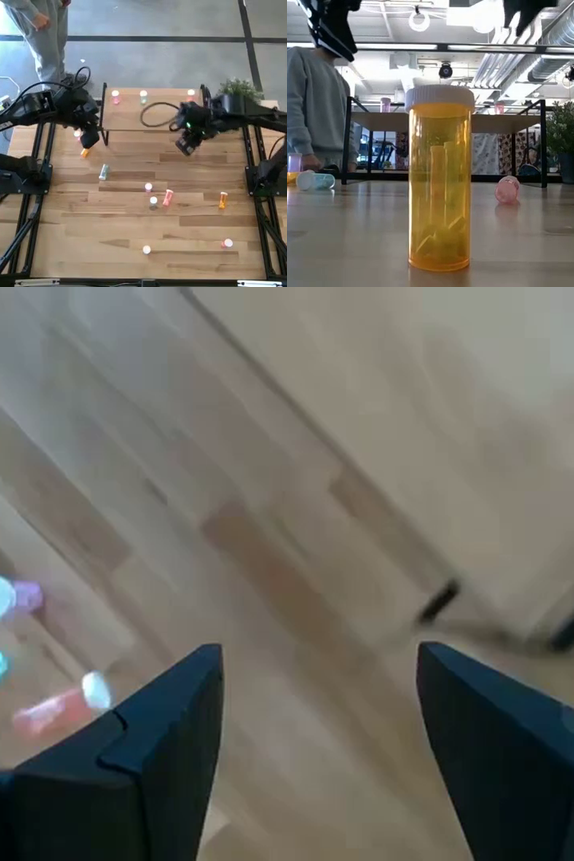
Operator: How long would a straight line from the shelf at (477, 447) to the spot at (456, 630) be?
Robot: 18.6cm
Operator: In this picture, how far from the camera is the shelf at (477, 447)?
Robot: 25.2cm
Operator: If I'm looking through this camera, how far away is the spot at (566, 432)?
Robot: 25.6cm
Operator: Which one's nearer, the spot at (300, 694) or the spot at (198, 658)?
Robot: the spot at (198, 658)
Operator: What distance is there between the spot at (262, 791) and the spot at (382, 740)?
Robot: 9.7cm
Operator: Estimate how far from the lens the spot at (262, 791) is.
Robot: 38.2cm
